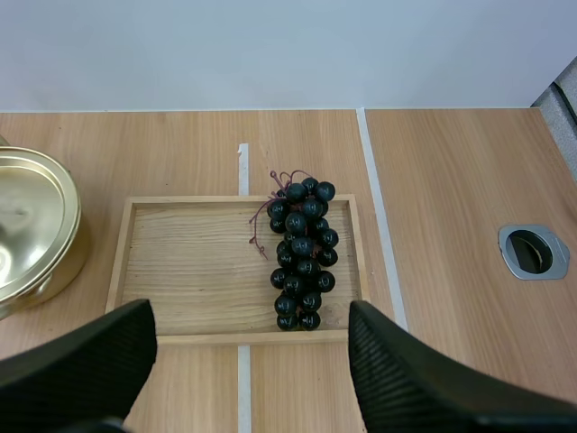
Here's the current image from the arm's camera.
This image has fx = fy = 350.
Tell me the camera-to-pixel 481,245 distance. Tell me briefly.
16.2 in.
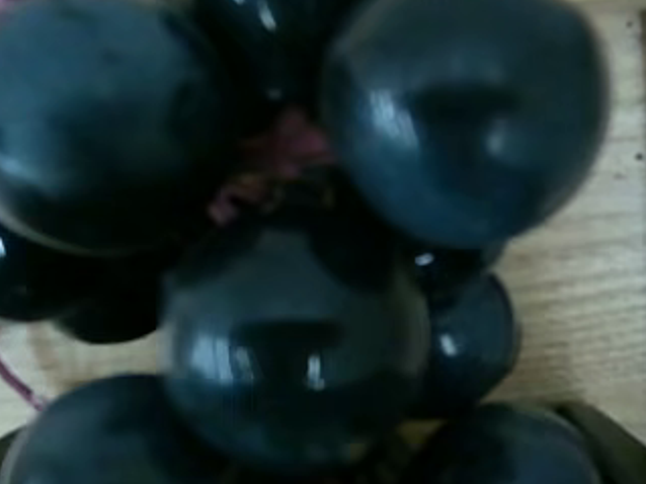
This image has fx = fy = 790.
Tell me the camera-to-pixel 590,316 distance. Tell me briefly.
4.6 in.
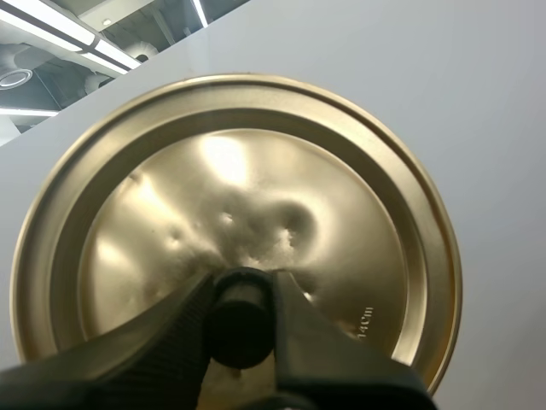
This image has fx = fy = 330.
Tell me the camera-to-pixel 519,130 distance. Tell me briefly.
15.3 in.
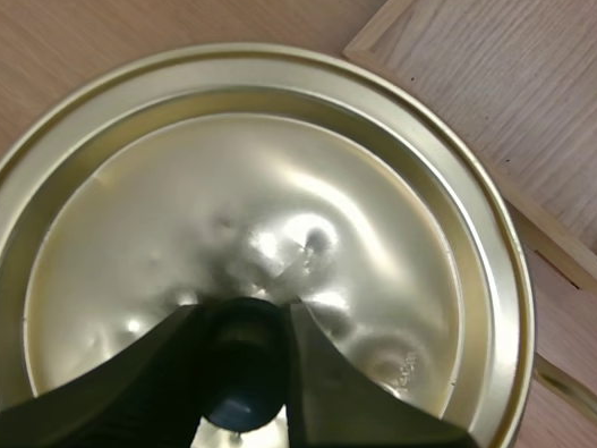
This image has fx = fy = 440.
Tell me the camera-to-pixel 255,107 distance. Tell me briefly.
5.2 in.
